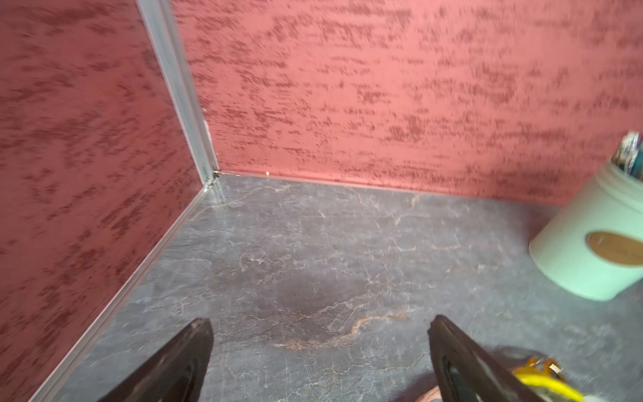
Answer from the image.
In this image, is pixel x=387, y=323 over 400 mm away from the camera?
No
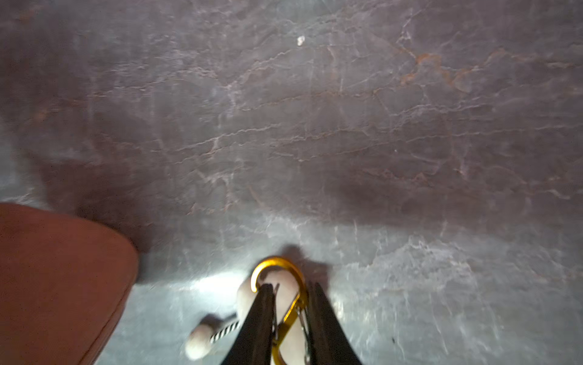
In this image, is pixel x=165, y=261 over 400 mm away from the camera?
No
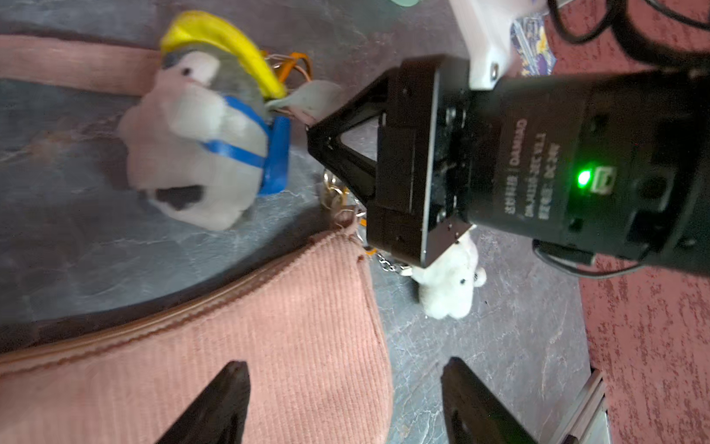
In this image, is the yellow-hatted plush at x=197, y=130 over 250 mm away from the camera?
No
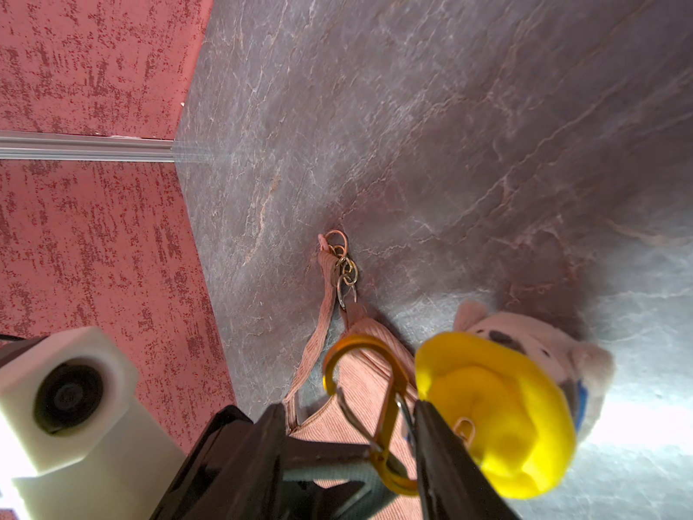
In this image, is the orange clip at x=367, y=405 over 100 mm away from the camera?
Yes
